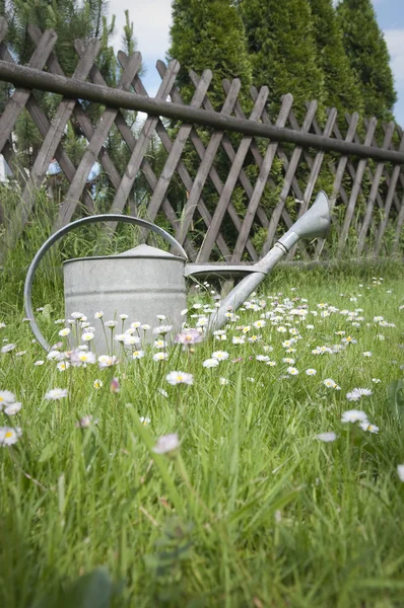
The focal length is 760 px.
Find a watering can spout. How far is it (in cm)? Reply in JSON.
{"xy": [275, 254], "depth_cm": 182.5}
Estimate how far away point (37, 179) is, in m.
2.222
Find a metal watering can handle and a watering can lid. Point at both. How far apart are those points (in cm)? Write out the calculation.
Metal watering can handle: at (62, 233), depth ≈ 160.1 cm
Watering can lid: at (133, 253), depth ≈ 159.8 cm
Offset across the image ≈ 15.6 cm
Depth offset = 160.1 - 159.8 = 0.3 cm
Distance = sqrt(offset across the image^2 + depth offset^2) = sqrt(15.6^2 + 0.3^2) = 15.6 cm
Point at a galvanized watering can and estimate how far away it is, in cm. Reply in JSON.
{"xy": [158, 277], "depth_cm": 160.3}
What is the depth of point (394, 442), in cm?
111.0
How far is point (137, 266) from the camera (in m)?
1.584
